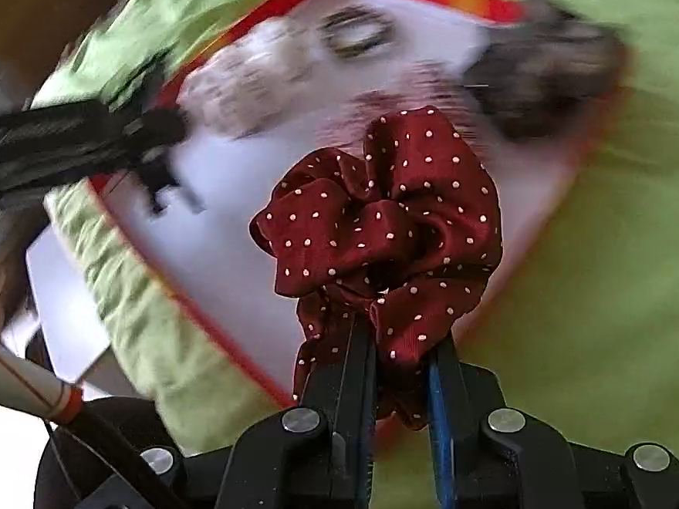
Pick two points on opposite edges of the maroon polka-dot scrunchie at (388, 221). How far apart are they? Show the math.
Real span ≈ 5.9 cm
Edges: (266, 205), (479, 303)
Apparent span = √((479 − 266)² + (303 − 205)²) = 234 px
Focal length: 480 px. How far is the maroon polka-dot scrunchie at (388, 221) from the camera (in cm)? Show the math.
Depth = focal length × real span / apparent span = 480 × 5.9 / 234 = 12.1 cm
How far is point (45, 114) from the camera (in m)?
0.131
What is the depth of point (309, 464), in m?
0.071
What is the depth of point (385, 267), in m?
0.112
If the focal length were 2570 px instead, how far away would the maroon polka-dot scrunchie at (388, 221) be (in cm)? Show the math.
Depth = focal length × real span / apparent span = 2570 × 5.9 / 234 = 64.8 cm
